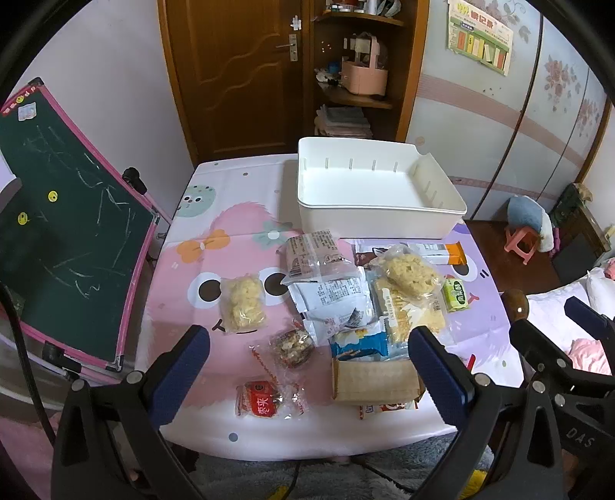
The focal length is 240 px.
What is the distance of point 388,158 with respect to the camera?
0.52m

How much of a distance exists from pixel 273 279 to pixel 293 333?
0.11 m

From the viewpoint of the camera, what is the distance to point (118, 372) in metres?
0.38

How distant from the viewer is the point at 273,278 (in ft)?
1.23

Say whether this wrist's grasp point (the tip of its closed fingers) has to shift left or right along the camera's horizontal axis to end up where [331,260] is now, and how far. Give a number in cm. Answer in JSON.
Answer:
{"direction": "right", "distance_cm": 3.5}

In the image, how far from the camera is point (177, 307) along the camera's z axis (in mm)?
342

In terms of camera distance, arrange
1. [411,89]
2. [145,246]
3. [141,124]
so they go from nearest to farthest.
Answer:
[145,246] → [411,89] → [141,124]

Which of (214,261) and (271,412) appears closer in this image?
(271,412)

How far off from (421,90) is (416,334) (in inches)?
41.38

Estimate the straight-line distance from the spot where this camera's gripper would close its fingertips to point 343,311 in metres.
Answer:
0.17

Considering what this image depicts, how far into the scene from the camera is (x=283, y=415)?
0.831ft

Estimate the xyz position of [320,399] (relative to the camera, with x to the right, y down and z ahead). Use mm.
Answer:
(19, 178, 266)

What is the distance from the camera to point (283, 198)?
1.600ft

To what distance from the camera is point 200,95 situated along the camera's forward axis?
3.767 feet

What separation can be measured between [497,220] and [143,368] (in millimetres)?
2147

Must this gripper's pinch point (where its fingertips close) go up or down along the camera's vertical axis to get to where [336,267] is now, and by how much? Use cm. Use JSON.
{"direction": "up", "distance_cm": 2.6}

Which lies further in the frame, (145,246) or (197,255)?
(145,246)

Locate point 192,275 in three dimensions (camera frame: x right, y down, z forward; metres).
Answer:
(-0.197, 0.024, 0.377)

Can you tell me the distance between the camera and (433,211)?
0.35 metres

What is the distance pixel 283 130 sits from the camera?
145.5cm

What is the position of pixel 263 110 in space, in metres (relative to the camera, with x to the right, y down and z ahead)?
(-0.277, -0.989, 1.312)

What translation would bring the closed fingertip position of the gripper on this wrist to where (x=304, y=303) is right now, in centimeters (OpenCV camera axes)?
(-0.2, 2.2, 18.3)

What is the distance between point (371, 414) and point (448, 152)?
122.0 centimetres

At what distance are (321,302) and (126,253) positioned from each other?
553mm

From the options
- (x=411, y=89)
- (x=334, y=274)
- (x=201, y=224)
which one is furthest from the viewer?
(x=411, y=89)

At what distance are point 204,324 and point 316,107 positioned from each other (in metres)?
1.48
